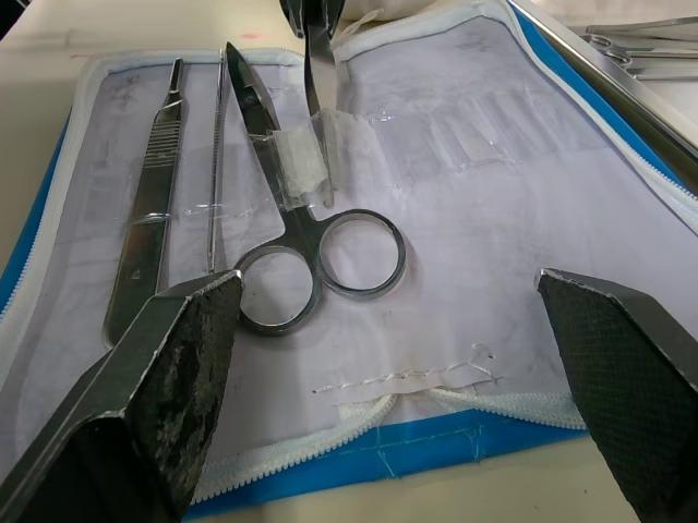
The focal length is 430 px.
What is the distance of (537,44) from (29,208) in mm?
191

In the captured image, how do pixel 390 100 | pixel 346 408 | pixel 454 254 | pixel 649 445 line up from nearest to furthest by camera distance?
1. pixel 649 445
2. pixel 346 408
3. pixel 454 254
4. pixel 390 100

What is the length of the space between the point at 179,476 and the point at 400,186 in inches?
3.52

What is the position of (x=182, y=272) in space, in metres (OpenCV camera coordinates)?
(-0.041, 0.004, 0.106)

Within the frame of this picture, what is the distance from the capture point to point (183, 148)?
0.446ft

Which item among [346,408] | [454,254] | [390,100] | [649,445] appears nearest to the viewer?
[649,445]

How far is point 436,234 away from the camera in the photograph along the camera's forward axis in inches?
4.44

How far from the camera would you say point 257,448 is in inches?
3.19

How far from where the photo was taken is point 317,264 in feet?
0.350

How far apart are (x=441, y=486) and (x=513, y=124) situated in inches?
4.42

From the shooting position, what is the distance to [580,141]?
0.134 meters

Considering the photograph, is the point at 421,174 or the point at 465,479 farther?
the point at 421,174

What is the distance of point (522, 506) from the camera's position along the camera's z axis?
0.248 feet

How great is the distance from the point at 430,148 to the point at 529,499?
0.097 meters

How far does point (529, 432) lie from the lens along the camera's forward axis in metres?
0.083

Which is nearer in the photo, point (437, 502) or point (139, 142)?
point (437, 502)

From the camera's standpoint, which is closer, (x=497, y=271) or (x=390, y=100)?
(x=497, y=271)

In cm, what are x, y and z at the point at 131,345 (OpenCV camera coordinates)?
(-3.2, 1.3, 6.3)

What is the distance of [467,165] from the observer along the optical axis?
0.127 meters

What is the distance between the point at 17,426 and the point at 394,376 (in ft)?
0.236

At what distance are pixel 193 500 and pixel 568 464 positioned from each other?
0.226 ft

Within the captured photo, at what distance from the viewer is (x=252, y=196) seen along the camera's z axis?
0.404 ft

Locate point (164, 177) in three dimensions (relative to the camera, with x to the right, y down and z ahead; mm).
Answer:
(-54, -24, 125)
